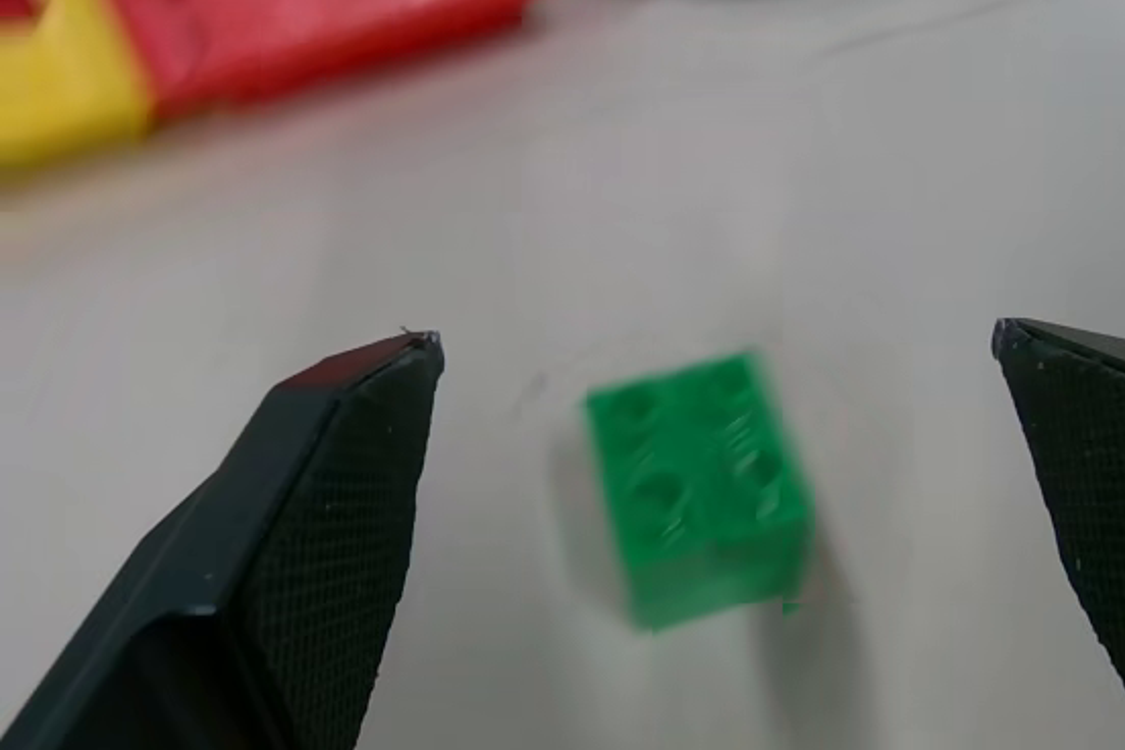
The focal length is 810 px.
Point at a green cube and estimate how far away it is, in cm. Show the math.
Position in the image: (698, 481)
Edge pixels: (674, 370), (731, 606)
Apparent size = sqrt((731 - 674)^2 + (606 - 370)^2) = 243 px
Real size: about 4.6 cm
Depth = focal length * real size / apparent size = 810 * 4.6 / 243 = 15.3 cm
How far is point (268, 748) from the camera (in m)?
0.06
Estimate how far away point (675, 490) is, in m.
0.14
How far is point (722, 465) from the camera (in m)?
0.14
